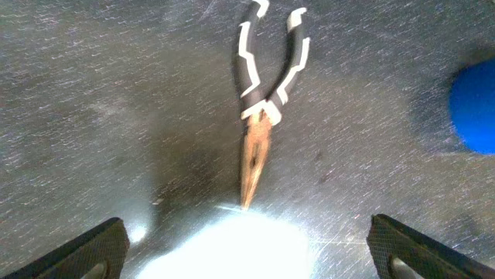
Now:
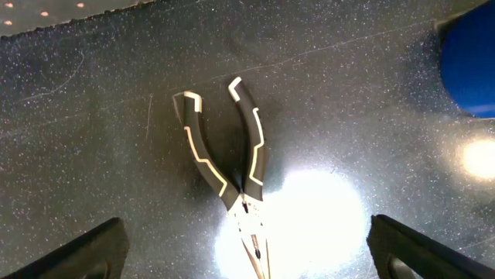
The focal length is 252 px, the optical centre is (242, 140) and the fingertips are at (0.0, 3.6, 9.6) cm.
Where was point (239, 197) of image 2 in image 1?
[260, 102]
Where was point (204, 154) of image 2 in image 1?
[251, 50]
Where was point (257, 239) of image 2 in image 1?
[258, 149]
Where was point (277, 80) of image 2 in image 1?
[326, 36]
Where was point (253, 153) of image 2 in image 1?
[289, 72]
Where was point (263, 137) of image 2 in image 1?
[304, 64]
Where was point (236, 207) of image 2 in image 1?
[252, 111]
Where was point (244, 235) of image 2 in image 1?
[246, 139]
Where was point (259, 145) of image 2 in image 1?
[298, 67]
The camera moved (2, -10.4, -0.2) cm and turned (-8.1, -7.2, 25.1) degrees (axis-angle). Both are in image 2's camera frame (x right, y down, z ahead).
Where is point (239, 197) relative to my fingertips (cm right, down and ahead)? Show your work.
In image 1: (260, 102)
Lens distortion: small
With the camera's turn undone = (260, 102) rotated by (8.1, 7.2, -25.1) degrees = (266, 54)
Parallax in y = 54 - 197 = -143 px
Pixels from centre = 54 - 140 = -86 px
Depth = (focal length * move down - pixels from centre * move ahead) / parallax = (252 * (-10.4) - (-86) * (-0.2)) / (-143) = (-2620.8 - 17.2) / (-143) = -2638 / (-143) = 18.4 cm
Right of the camera = (x - centre x) * depth / focal length = (239 - 242) * 18.4 / 252 = -0.2 cm
Down from the camera = (y - centre y) * depth / focal length = (197 - 140) * 18.4 / 252 = 4.2 cm
From the fingertips = (right, down, depth) - fingertips = (-0.2, 4.2, 18.4) - (0.0, 3.6, 9.6) = (-0.2, 0.6, 8.8) cm
Would closing now pinch that exact spot? no
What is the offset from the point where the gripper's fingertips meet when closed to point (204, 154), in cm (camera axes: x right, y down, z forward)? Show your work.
In image 1: (251, 50)
Lens distortion: small
With the camera's turn undone = (251, 50) rotated by (8.1, 7.2, -25.1) degrees = (234, 6)
Parallax in y = 6 - 154 = -148 px
Pixels from centre = 6 - 140 = -134 px
Depth = (focal length * move down - pixels from centre * move ahead) / parallax = (252 * (-10.4) - (-134) * (-0.2)) / (-148) = (-2620.8 - 26.8) / (-148) = -2647.6 / (-148) = 17.9 cm
Right of the camera = (x - centre x) * depth / focal length = (204 - 242) * 17.9 / 252 = -2.7 cm
Down from the camera = (y - centre y) * depth / focal length = (154 - 140) * 17.9 / 252 = 1.0 cm
From the fingertips = (right, down, depth) - fingertips = (-2.7, 1.0, 17.9) - (0.0, 3.6, 9.6) = (-2.7, -2.6, 8.3) cm
Would closing now pinch that exact spot? no
